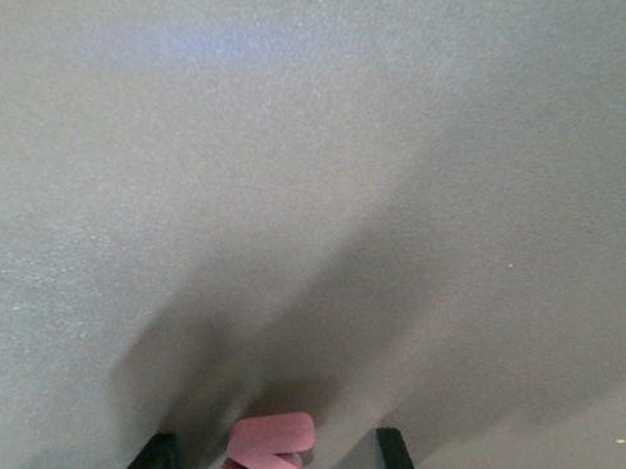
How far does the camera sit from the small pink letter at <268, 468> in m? Estimated at 0.140 m.
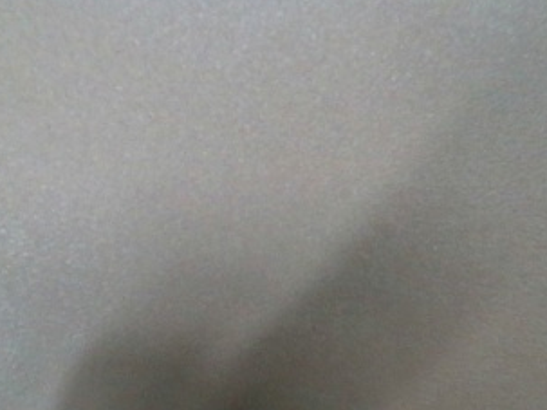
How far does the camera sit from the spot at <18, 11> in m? Estimated at 0.131 m.
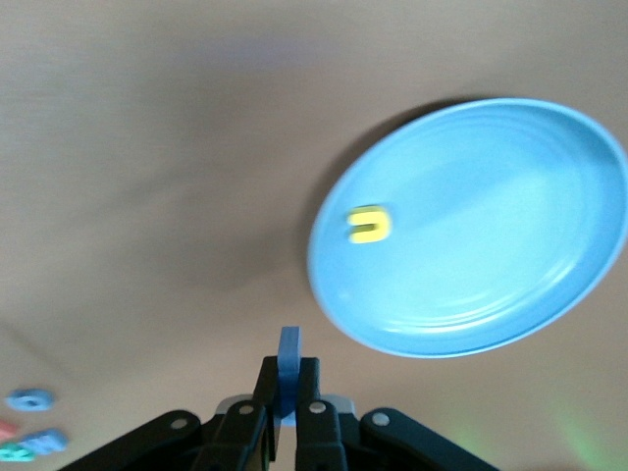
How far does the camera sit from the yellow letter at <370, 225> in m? Estimated at 0.246 m.
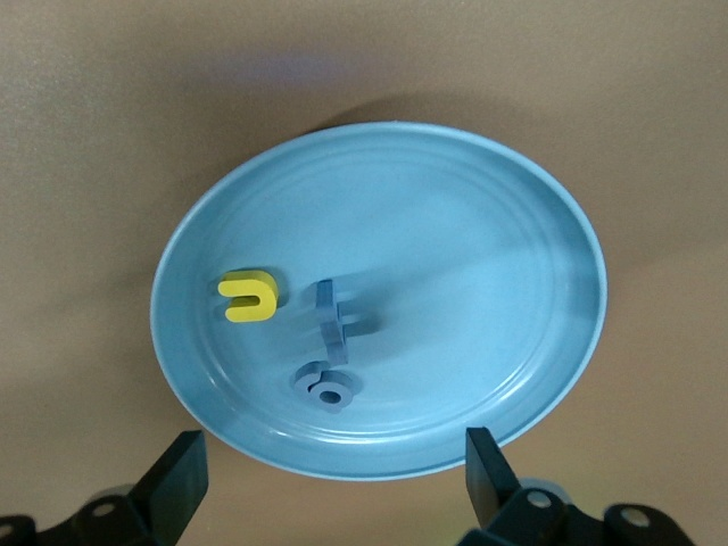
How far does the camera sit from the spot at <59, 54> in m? Estimated at 0.151 m.
